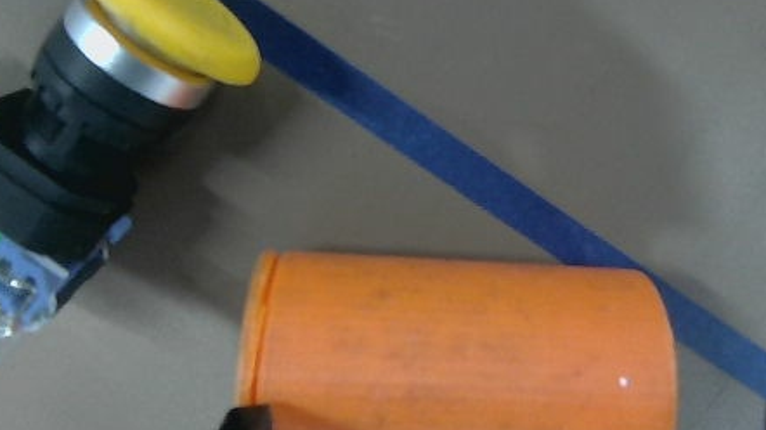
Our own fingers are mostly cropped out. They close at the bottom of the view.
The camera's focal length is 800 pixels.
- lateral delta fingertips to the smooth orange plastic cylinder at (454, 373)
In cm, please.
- Left by 1.1 centimetres.
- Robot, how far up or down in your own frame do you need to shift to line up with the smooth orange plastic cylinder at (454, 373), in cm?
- Up by 1.5 centimetres.
